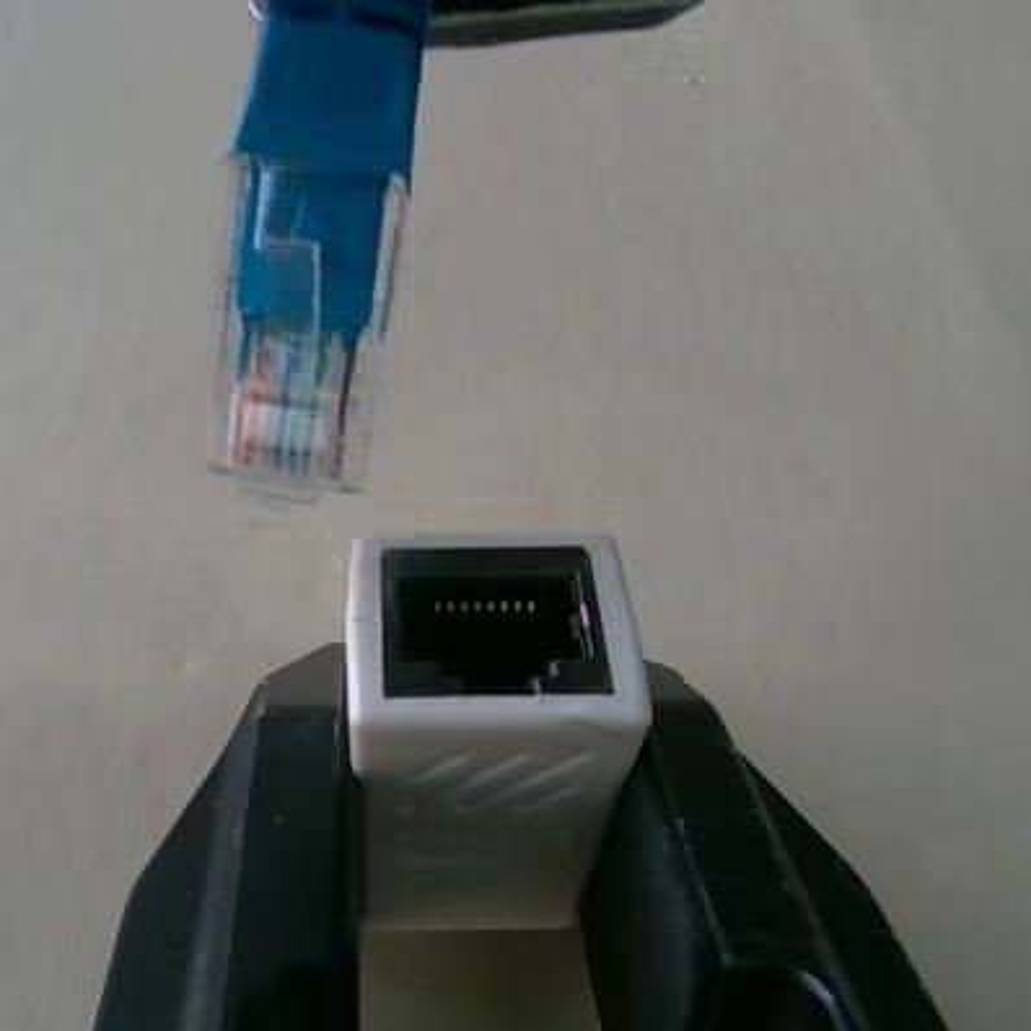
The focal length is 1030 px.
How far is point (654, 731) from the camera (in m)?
0.07
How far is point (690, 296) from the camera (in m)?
0.14
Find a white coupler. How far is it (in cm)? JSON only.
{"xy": [490, 700], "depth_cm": 7.0}
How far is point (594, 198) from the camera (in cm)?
15.3
